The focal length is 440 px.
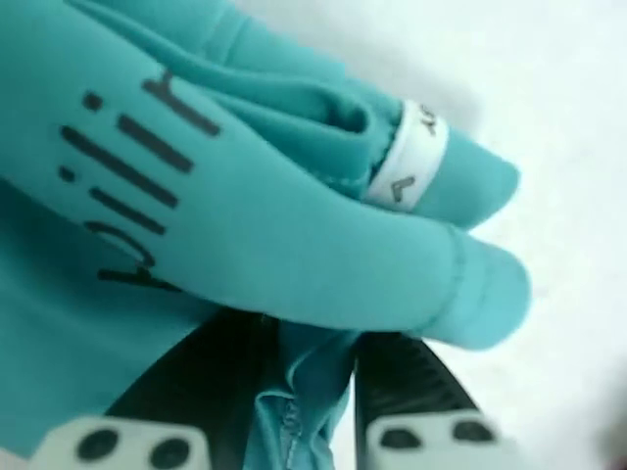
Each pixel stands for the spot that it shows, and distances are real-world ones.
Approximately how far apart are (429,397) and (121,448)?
0.056m

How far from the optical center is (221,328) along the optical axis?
0.110 metres

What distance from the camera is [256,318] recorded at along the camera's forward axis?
11.4 centimetres

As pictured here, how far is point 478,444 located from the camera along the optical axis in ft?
0.239

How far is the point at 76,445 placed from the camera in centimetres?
6.9

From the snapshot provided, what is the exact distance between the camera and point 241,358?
99 millimetres

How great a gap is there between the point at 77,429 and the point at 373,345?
0.202ft

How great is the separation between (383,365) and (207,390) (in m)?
0.038

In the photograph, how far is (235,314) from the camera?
11.6cm

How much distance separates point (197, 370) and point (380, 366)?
3.9cm

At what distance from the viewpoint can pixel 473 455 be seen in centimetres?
7.0

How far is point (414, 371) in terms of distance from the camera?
95mm

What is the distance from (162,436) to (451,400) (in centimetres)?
5.3

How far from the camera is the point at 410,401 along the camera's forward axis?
86 millimetres

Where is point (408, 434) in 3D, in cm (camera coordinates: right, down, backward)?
(1.5, 3.4, -7.6)

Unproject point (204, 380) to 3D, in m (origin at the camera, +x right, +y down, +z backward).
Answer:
(-0.024, 0.030, -0.091)

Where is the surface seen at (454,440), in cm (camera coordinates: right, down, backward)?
(2.2, 3.4, -7.3)
